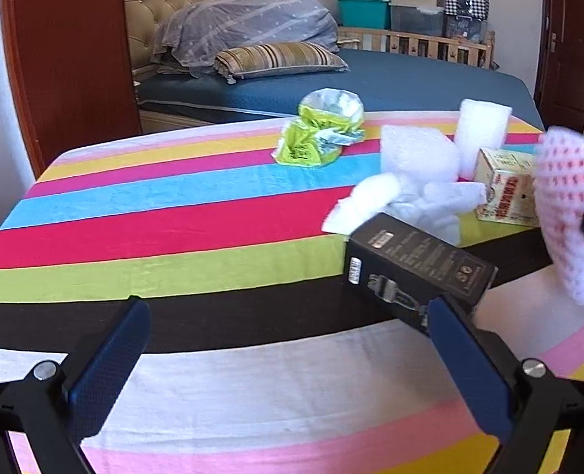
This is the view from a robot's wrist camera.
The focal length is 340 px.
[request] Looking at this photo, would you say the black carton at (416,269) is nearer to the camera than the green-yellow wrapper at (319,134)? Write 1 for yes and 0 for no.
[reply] 1
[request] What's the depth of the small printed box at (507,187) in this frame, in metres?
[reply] Depth: 0.236 metres.
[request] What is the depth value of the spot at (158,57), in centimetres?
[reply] 154.4 centimetres, roughly.
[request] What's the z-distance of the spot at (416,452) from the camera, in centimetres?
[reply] Approximately 12.7 centimetres.
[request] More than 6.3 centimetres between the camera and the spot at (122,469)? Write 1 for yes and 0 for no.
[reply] 1
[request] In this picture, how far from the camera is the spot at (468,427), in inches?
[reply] 5.2 inches or so.
